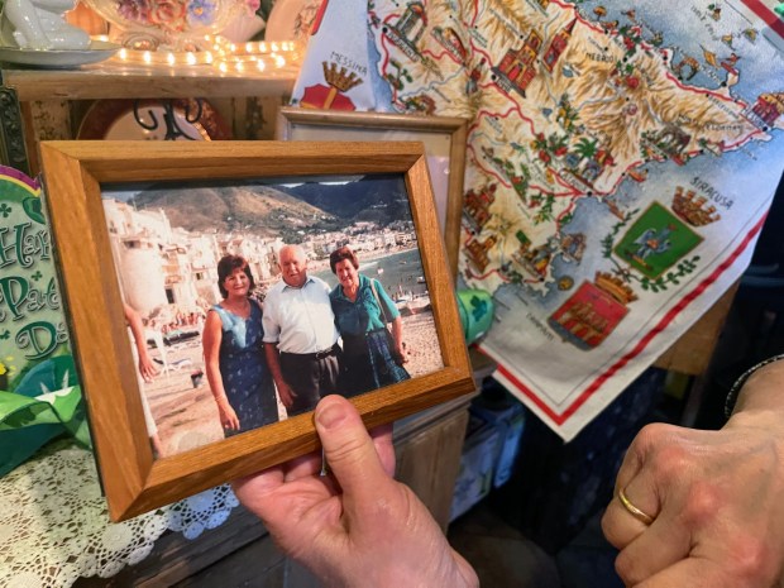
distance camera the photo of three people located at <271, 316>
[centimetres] around 42.2 centimetres
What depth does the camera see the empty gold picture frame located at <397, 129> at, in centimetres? around 62.3 centimetres
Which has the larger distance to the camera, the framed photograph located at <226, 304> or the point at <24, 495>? the point at <24, 495>
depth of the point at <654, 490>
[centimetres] around 43.5 centimetres
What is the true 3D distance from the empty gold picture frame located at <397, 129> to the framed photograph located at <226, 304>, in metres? around 0.273 metres
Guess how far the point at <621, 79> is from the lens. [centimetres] around 58.8 centimetres
